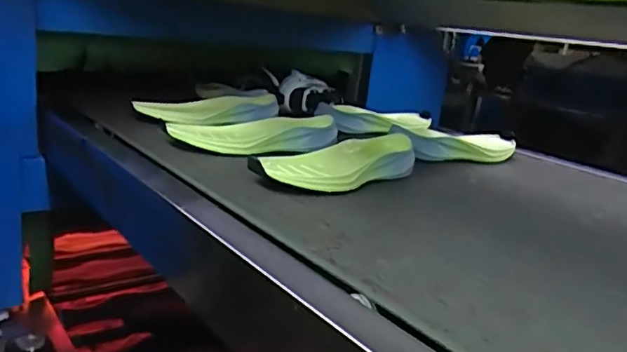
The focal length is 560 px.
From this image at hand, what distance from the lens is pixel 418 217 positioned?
2.129ft

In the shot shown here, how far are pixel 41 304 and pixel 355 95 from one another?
0.907 meters

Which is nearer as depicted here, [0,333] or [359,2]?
[0,333]

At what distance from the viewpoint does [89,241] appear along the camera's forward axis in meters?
1.589

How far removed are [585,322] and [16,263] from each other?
4.319ft

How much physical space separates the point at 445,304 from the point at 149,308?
0.869 metres

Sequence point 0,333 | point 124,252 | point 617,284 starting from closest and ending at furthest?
point 617,284, point 0,333, point 124,252

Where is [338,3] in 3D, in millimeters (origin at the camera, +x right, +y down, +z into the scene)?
(51, -355, 1148)

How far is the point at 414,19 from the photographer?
1425 millimetres

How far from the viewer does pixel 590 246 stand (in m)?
0.609

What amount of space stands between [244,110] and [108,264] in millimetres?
683

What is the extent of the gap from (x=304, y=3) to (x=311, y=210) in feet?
1.850

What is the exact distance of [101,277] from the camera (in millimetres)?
1455

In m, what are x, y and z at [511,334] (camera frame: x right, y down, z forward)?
(0.143, 0.115, 0.404)

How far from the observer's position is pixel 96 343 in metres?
1.207

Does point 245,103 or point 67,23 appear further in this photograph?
point 245,103

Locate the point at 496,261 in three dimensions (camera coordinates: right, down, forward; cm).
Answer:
(17.6, 8.2, 53.7)

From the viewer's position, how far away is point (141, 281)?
1.402 metres

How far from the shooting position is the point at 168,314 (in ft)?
3.664

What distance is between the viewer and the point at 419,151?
0.909 m

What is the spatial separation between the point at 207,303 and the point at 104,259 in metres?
0.749

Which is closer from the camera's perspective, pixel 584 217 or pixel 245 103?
pixel 584 217

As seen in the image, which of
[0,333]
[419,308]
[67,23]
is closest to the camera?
[419,308]
